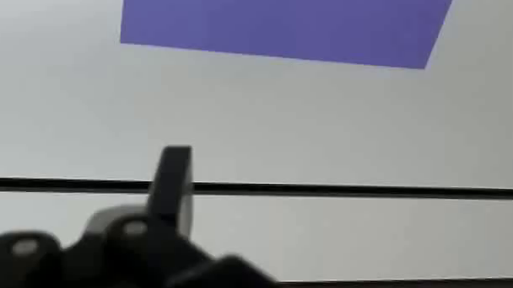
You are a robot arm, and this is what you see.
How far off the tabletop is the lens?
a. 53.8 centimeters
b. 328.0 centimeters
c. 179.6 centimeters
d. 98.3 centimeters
a
